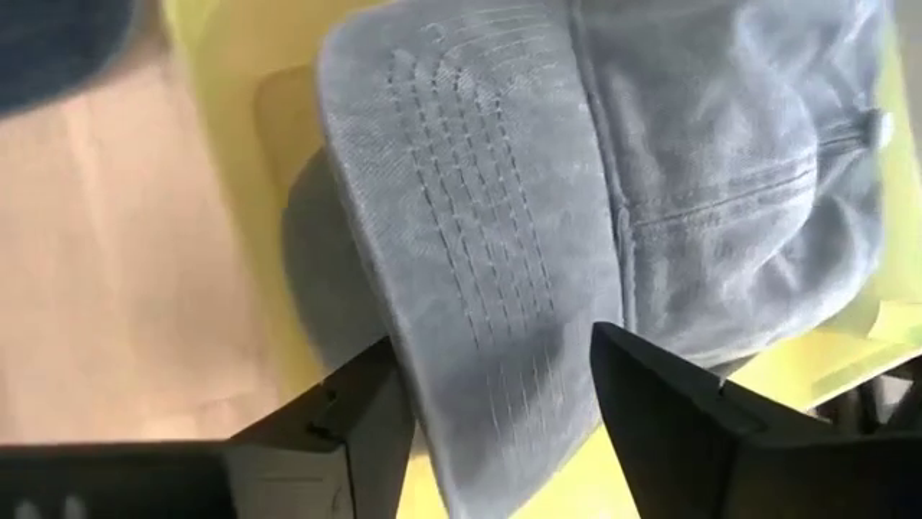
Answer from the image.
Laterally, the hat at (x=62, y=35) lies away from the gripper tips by 14.0 cm left.
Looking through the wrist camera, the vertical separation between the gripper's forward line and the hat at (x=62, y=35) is 7.1 cm up.
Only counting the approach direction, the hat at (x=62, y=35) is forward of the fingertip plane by 6.5 cm.
